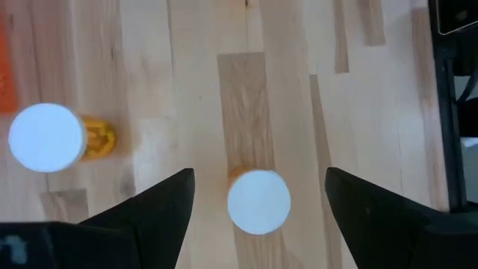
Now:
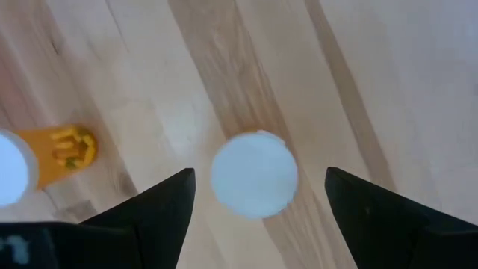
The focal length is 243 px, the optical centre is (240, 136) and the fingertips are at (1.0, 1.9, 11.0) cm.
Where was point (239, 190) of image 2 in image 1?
[246, 209]
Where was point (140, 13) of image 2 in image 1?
[193, 54]
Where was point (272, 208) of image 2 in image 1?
[266, 228]
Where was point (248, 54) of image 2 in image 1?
[263, 112]
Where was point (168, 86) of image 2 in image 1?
[195, 115]
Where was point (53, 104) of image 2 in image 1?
[90, 97]
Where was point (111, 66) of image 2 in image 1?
[155, 85]
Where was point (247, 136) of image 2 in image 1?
[259, 171]
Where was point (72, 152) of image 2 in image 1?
[93, 142]
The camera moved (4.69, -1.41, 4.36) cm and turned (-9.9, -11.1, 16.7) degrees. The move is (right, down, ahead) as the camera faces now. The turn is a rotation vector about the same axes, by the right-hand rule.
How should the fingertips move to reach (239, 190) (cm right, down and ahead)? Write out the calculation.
Same point in image 1: (246, 209)
Lens distortion: small
Without the rotation = (246, 209) rotated by (9.9, 11.1, -16.7) degrees = (307, 155)
Shift in x = 307 - 239 = 68 px
Pixels from centre = 307 - 240 = 67 px
Depth = (focal length * move right - pixels from centre * move ahead) / shift = (243 * 4.69 - 67 * 4.36) / 68 = (1139.67 - 292.12) / 68 = 847.55 / 68 = 12.5 cm
Right of the camera = (x - centre x) * depth / focal length = (239 - 240) * 12.5 / 243 = -0.1 cm
Down from the camera = (y - centre y) * depth / focal length = (190 - 136) * 12.5 / 243 = 2.8 cm
Offset = (right, down, depth) - fingertips = (-0.1, 2.8, 12.5) - (1.0, 1.9, 11.0) = (-1.1, 0.9, 1.5) cm
Between the fingers? maybe
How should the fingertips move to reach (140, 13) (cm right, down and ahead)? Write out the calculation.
Same point in image 1: (193, 54)
Lens distortion: small
Without the rotation = (193, 54) rotated by (9.9, 11.1, -16.7) degrees = (210, 19)
Shift in x = 210 - 140 = 70 px
Pixels from centre = 210 - 240 = -30 px
Depth = (focal length * move right - pixels from centre * move ahead) / shift = (243 * 4.69 - (-30) * 4.36) / 70 = (1139.67 - (-130.8)) / 70 = 1270.47 / 70 = 18.1 cm
Right of the camera ~ -7.6 cm
Down from the camera ~ -9.3 cm
Offset = (right, down, depth) - fingertips = (-7.6, -9.3, 18.1) - (1.0, 1.9, 11.0) = (-8.6, -11.2, 7.1) cm
Between the fingers? no
